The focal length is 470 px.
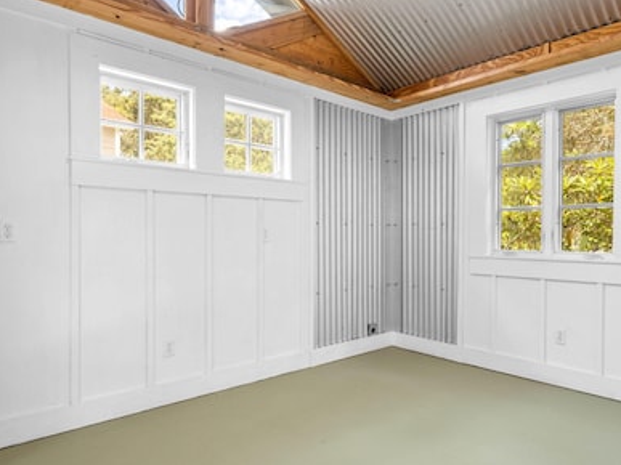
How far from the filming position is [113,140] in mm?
3382

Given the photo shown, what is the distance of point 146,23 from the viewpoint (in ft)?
10.4

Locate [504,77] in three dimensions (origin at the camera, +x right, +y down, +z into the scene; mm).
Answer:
(1631, -1294, 3771)

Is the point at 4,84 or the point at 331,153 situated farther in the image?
the point at 331,153

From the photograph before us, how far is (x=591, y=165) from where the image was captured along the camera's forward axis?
3.42 m

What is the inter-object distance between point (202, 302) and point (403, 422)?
1.71m

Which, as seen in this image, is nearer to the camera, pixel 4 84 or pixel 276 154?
pixel 4 84

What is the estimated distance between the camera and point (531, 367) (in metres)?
3.67

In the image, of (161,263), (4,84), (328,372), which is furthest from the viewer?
(328,372)

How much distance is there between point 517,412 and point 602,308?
3.41 ft

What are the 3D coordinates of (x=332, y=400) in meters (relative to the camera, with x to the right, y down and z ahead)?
(0.18, 1.22, 3.41)

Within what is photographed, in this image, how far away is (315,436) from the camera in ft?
9.15

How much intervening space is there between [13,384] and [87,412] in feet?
1.51

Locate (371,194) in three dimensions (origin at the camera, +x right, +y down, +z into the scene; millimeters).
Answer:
(652, -389, 4843)

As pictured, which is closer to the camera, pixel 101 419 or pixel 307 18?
pixel 101 419

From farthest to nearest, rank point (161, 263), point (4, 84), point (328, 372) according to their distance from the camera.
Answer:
1. point (328, 372)
2. point (161, 263)
3. point (4, 84)

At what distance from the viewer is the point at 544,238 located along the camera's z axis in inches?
145

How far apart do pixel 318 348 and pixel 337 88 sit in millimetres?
2404

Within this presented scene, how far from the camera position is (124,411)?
3.29 m

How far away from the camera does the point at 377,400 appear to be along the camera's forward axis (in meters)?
3.37

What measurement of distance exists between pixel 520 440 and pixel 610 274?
146cm

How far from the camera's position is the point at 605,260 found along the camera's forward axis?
3.23m

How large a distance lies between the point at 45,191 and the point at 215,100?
1350 mm
